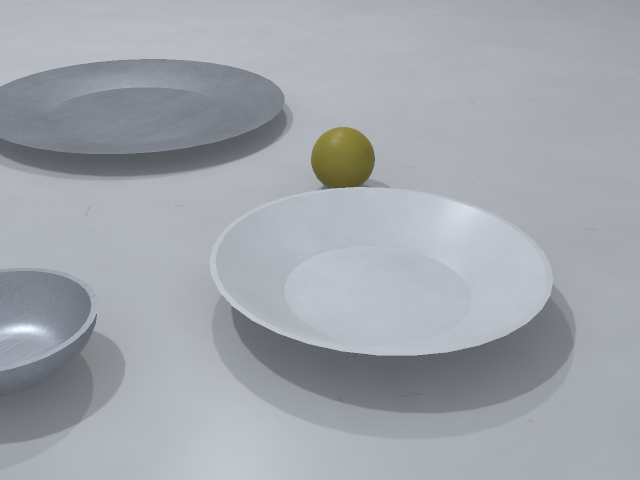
Q: distance camera the plate at (381, 271)
A: It's about 17.2 in away.
Q: distance camera the ball at (342, 158)
A: It's about 20.2 in away.
Q: distance camera the spot at (584, 465)
A: It's about 12.3 in away.
Q: distance camera the spot at (259, 138)
A: It's about 24.7 in away.
Q: distance camera the spot at (326, 266)
A: It's about 17.4 in away.
Q: distance camera the spot at (188, 93)
A: It's about 28.0 in away.
Q: How far is the spot at (129, 53) from me, looking through this camera?
A: I'd say 33.2 in.
